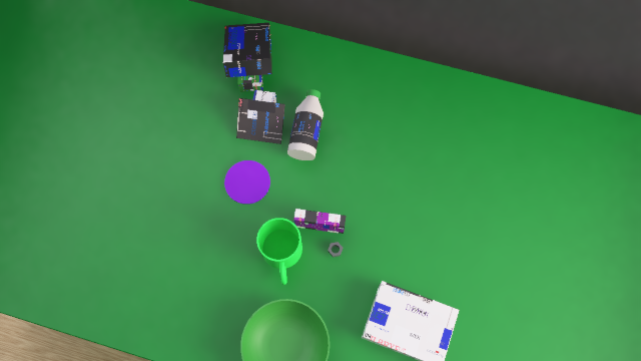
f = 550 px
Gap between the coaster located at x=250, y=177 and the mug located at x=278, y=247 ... 2.7 in
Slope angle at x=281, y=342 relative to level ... 0 degrees
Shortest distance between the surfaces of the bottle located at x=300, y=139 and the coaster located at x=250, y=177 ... 2.1 in
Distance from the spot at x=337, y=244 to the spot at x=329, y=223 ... 2.3 in
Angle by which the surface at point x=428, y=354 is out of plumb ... 89 degrees
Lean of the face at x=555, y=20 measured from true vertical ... 0 degrees
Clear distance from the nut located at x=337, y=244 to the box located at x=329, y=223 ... 0.8 in
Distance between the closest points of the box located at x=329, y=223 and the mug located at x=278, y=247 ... 0.4 in
